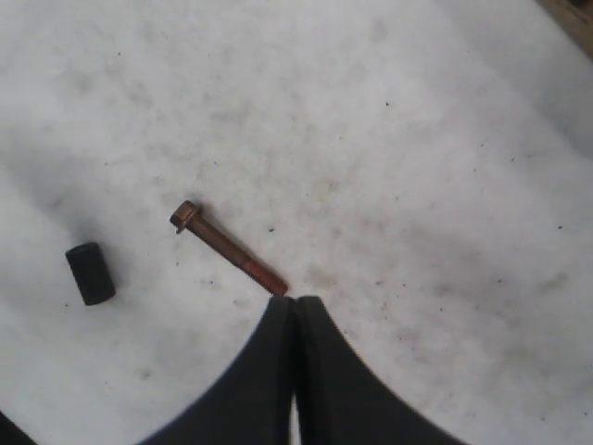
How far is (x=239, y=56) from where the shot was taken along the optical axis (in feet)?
0.747

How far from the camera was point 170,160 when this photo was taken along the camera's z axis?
0.251 metres

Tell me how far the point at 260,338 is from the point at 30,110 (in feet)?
0.773

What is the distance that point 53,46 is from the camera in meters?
0.247

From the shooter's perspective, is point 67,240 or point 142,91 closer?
point 142,91

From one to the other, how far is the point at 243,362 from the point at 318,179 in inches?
6.30

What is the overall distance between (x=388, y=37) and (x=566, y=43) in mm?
75

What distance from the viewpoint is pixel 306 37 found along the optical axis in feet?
0.718

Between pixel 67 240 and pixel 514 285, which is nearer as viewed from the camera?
pixel 514 285

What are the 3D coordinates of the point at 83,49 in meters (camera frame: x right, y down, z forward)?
(-0.114, -0.081, 0.244)

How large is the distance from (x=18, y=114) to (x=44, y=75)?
0.030 metres

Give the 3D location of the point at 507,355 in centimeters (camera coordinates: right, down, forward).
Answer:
(11.0, 8.0, 24.0)

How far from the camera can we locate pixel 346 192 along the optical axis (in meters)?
0.235

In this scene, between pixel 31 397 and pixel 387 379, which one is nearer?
pixel 387 379

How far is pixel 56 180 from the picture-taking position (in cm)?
26.9

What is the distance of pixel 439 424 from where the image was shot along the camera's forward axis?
0.852ft

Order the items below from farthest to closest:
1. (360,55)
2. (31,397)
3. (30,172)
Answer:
(31,397) → (30,172) → (360,55)

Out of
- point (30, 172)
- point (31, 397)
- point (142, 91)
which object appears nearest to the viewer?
point (142, 91)

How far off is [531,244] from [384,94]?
0.333ft

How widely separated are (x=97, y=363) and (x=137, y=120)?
165mm

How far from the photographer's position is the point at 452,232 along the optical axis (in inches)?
9.01

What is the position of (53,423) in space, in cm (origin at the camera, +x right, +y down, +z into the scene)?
(-17.4, 15.7, 32.5)

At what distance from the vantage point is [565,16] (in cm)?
19.3
